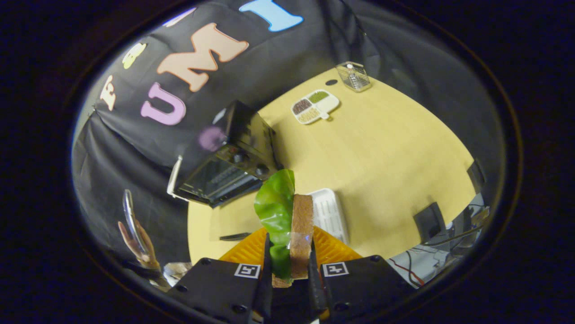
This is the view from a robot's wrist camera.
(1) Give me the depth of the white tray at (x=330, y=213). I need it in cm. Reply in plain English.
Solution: The distance from the camera to the white tray at (x=330, y=213) is 28.7 cm.
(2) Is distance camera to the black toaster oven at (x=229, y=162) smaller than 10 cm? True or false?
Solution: False.
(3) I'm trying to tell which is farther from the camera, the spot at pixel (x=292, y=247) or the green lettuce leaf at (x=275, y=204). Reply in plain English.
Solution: Comparing how far the spot at pixel (x=292, y=247) and the green lettuce leaf at (x=275, y=204) are from the camera, the farther is the green lettuce leaf at (x=275, y=204).
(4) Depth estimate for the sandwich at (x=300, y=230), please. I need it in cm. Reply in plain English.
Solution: The distance from the camera to the sandwich at (x=300, y=230) is 9.9 cm.
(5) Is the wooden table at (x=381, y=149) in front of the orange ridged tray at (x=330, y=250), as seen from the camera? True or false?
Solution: False.
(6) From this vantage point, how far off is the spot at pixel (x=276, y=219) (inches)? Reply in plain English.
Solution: The range from the camera to the spot at pixel (x=276, y=219) is 4.4 in.
